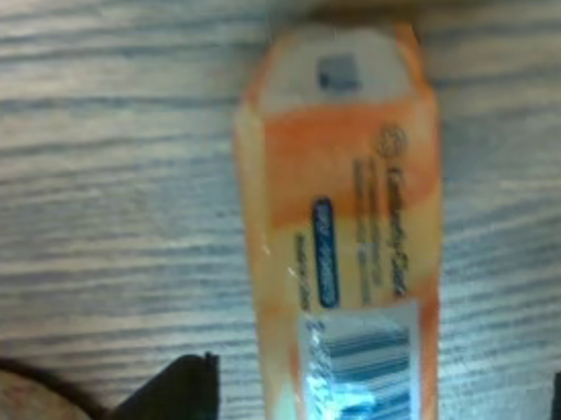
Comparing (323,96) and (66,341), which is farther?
(66,341)

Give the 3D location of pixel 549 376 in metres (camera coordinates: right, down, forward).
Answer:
(0.062, 0.039, 0.149)

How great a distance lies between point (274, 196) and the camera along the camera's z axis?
80mm

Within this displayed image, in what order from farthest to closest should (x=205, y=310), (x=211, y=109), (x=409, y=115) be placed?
(x=205, y=310)
(x=211, y=109)
(x=409, y=115)

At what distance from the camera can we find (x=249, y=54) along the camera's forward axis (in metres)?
0.13

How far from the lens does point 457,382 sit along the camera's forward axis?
15.3 cm

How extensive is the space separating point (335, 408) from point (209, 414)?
0.02m

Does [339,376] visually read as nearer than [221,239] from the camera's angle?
Yes

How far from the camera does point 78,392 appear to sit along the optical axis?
16.7cm

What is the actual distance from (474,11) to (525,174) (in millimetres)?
35

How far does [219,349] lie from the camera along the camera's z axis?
0.16 m

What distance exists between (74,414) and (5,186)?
0.05 metres

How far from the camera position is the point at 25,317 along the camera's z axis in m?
0.16

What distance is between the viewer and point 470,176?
0.429 ft

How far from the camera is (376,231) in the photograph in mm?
80

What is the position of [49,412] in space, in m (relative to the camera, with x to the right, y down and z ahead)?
(-0.049, 0.044, 0.158)

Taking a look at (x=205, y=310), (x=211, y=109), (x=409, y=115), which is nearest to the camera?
(x=409, y=115)

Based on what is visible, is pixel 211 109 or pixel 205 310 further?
pixel 205 310

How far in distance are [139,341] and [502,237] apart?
0.276 ft

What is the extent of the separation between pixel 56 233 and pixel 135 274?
1.8 centimetres

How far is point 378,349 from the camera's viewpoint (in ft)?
0.28

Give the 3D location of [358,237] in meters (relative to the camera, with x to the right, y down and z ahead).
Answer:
(0.010, 0.003, 0.080)

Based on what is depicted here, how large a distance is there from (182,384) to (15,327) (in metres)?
0.09
